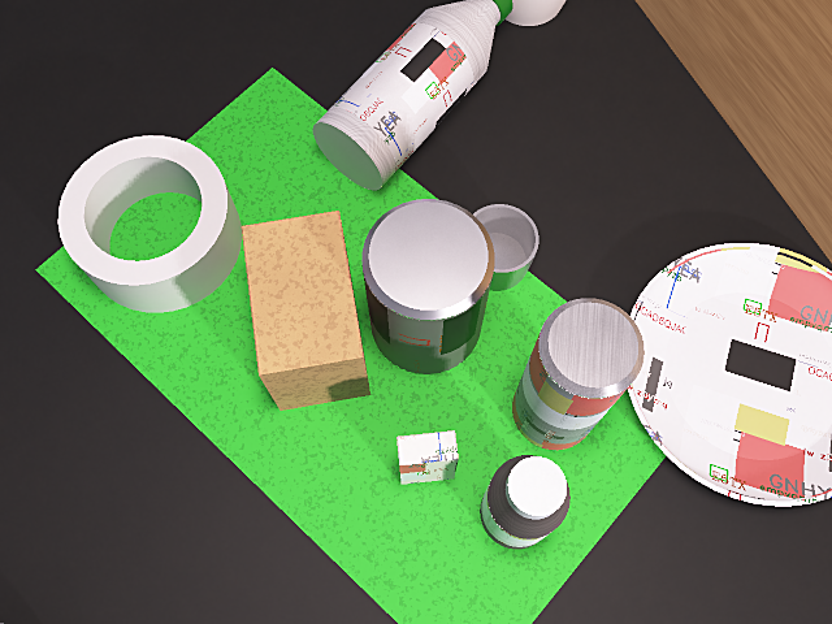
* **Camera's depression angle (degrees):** 69
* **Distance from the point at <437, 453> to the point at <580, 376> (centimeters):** 10.0
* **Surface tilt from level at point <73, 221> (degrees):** 0
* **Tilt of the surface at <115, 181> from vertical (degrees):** 0
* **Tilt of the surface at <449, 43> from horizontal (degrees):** 20
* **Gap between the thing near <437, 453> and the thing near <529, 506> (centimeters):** 2.1
